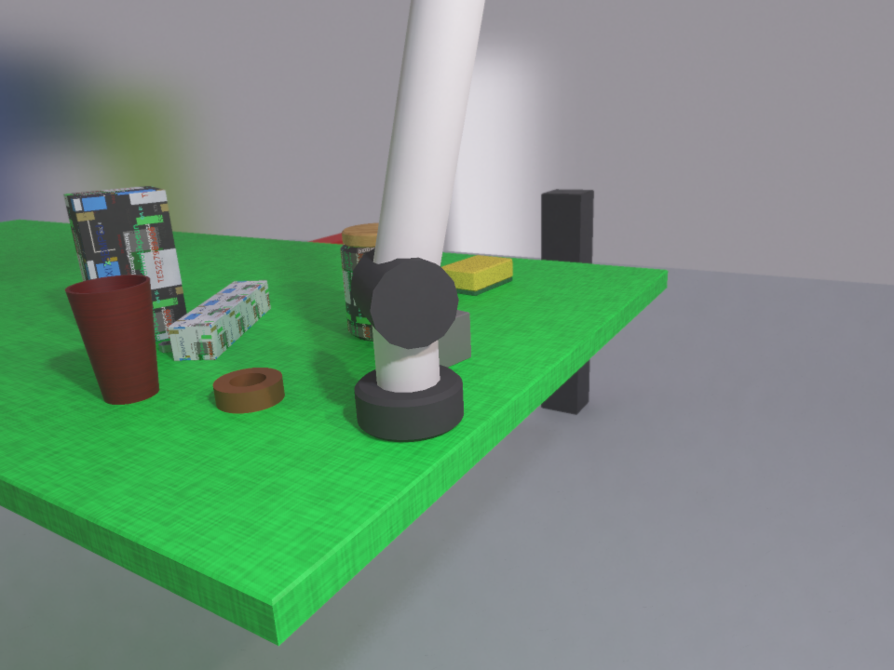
How far does the spot at <625, 324> lie from the point of view of this shot?
[A] 1.660 m [B] 0.833 m
[B] 0.833 m
From this vantage point, how far off is the box @ <219, 321>?
[A] 1.457 m [B] 0.713 m [C] 0.349 m [D] 0.170 m
[B] 0.713 m
Measure how far the box @ <219, 321> and the spot at <460, 399> are from each other.
[A] 0.110 m [B] 0.189 m [C] 0.064 m [D] 0.324 m
[D] 0.324 m
distance from camera to the spot at <187, 284>?
[A] 1.039 m [B] 1.761 m
[A] 1.039 m
does the cup @ <118, 335> sit closer to the lens than the spot at <615, 393> does
[A] Yes [B] No
[A] Yes
